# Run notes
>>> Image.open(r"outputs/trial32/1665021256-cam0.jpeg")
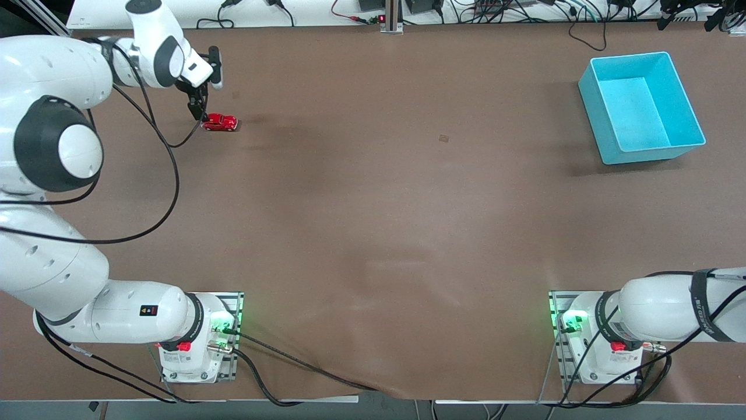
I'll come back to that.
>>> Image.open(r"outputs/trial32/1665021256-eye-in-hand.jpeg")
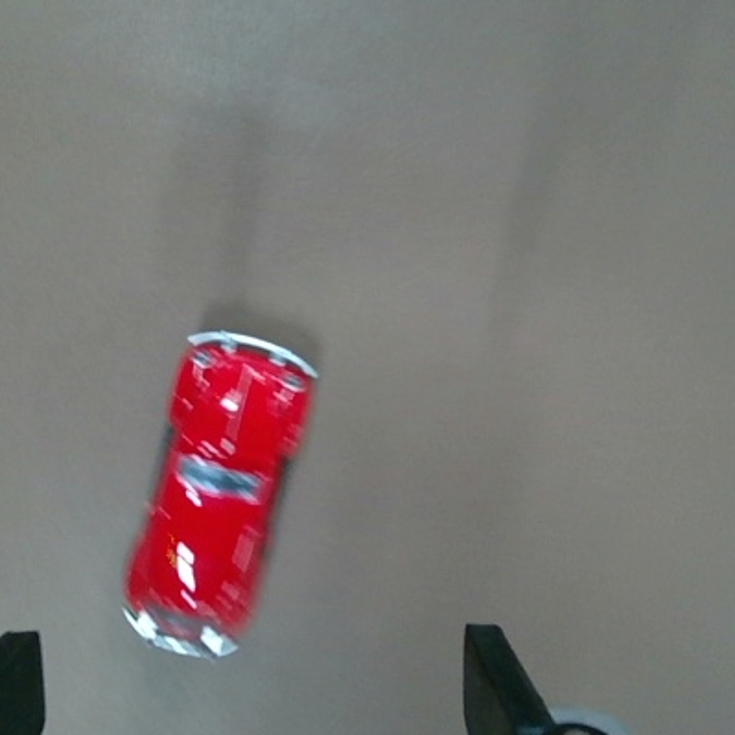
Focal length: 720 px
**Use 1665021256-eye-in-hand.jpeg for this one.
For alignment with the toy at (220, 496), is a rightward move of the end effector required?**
No.

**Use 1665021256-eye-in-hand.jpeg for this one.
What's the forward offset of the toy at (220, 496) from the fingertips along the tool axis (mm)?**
About 67 mm.

